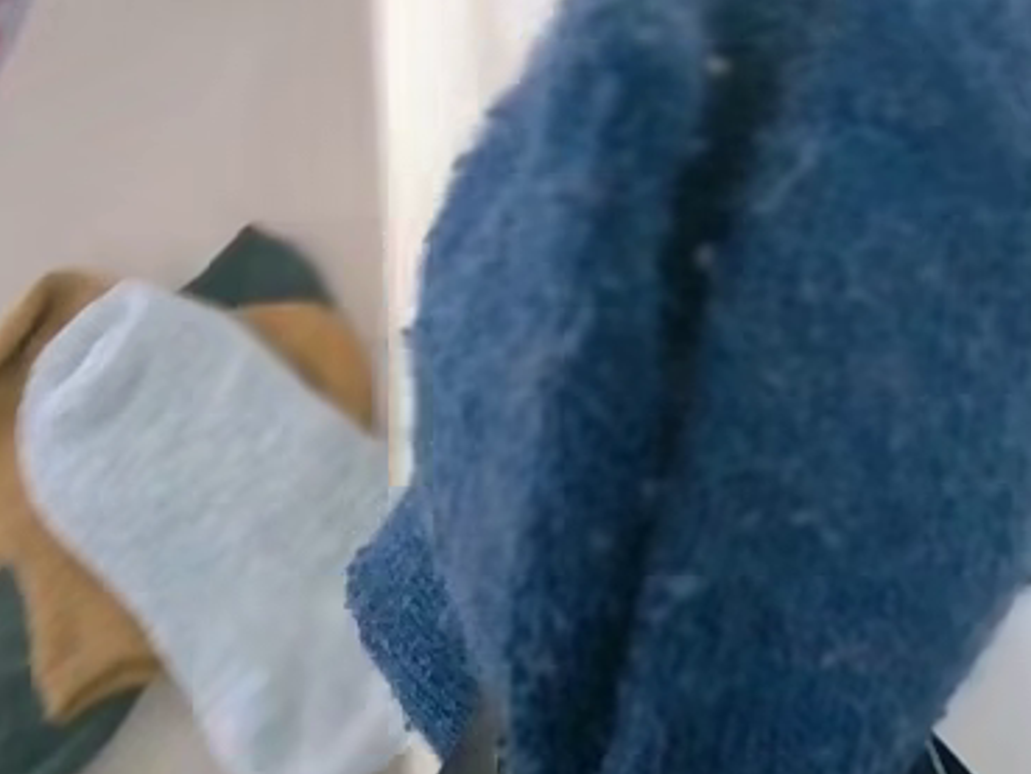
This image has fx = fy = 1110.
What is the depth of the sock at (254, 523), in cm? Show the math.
True size ≈ 8.2 cm
Endpoints: (131, 611), (370, 441)
Size in pixels = √((370 − 131)² + (611 − 441)²) = 293 px
Depth = focal length × true size / size in pixels = 1110 × 8.2 / 293 = 31.1 cm
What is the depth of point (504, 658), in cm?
6.0
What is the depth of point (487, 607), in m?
0.061
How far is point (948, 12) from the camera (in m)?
0.061
